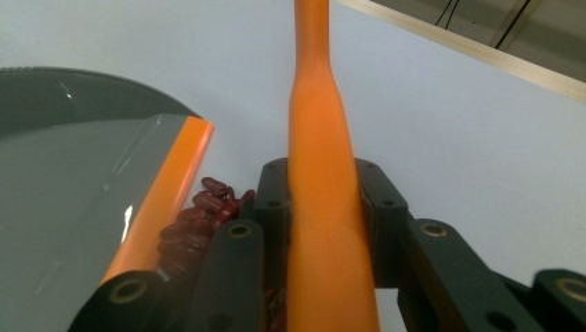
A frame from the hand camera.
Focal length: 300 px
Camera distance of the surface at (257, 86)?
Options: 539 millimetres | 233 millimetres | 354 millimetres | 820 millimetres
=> 233 millimetres
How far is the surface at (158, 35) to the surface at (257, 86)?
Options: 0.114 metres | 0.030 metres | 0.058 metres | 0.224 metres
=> 0.114 metres
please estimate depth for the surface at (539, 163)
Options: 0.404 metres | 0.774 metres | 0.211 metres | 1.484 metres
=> 0.211 metres
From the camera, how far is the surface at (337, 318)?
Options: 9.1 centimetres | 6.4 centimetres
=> 6.4 centimetres
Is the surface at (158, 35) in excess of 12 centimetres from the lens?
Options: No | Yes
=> Yes
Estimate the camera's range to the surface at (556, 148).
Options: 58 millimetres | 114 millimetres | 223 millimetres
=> 223 millimetres
